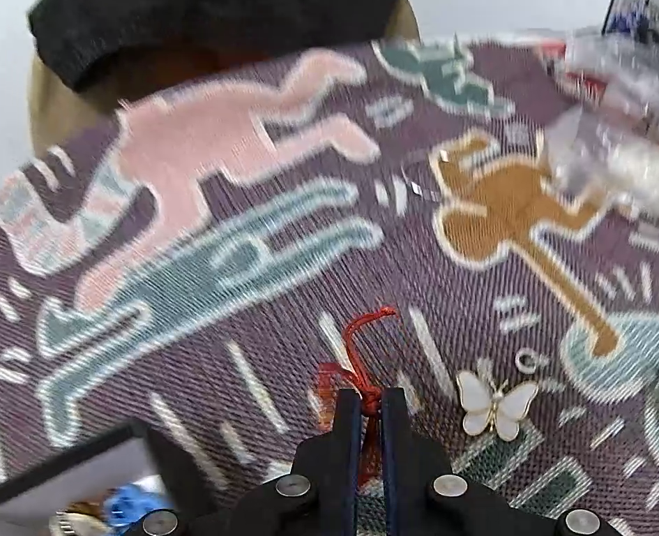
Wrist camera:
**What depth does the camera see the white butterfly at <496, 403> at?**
18.4 cm

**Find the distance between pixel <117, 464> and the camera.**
14.0 cm

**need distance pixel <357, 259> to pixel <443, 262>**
5.0 cm

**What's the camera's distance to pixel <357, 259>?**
24.4 cm

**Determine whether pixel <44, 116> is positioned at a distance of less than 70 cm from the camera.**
yes

